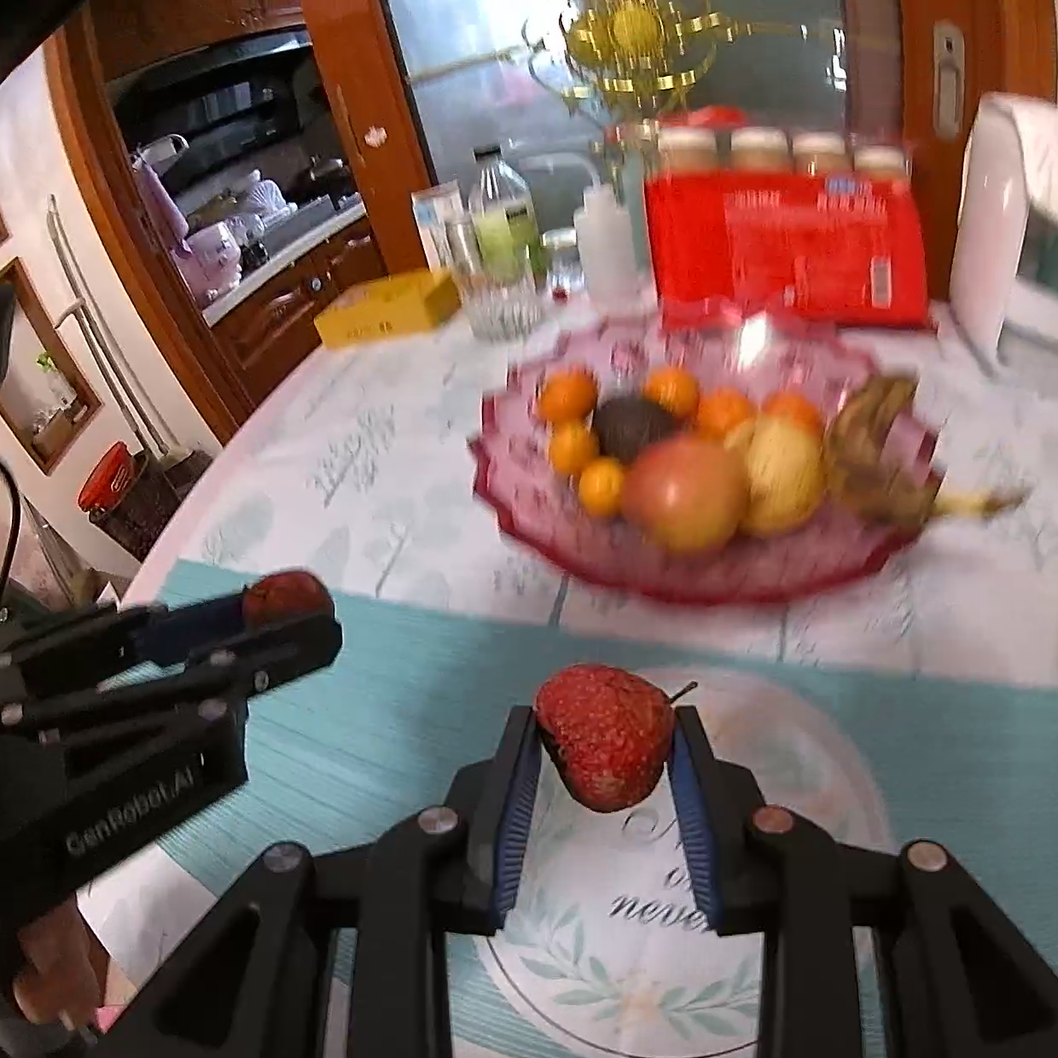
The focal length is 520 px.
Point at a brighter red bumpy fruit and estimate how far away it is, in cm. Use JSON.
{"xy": [606, 736], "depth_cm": 10.2}
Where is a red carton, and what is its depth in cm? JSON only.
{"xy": [789, 254], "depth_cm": 38.0}
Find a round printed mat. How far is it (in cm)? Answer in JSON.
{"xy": [672, 972], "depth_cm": 18.3}
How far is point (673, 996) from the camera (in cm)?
17.6
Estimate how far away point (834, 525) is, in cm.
27.2
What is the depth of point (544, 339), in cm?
48.6
